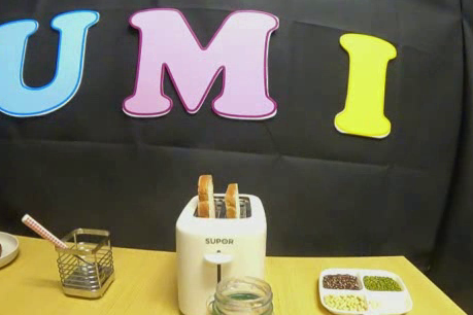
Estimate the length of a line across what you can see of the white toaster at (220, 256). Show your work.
Actual size ≈ 11.6 cm
Opposite edges: (176, 256), (265, 256)
Size in the image = 265 - 176 = 89 px
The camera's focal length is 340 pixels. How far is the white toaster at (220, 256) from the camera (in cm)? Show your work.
Distance = focal length * actual size / size in the image = 340 * 11.6 / 89 = 44.3 cm
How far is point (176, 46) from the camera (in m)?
0.69
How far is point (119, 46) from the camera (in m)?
0.68
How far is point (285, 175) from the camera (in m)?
0.76
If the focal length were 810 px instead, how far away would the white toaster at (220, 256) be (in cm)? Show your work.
Distance = focal length * actual size / size in the image = 810 * 11.6 / 89 = 105.6 cm
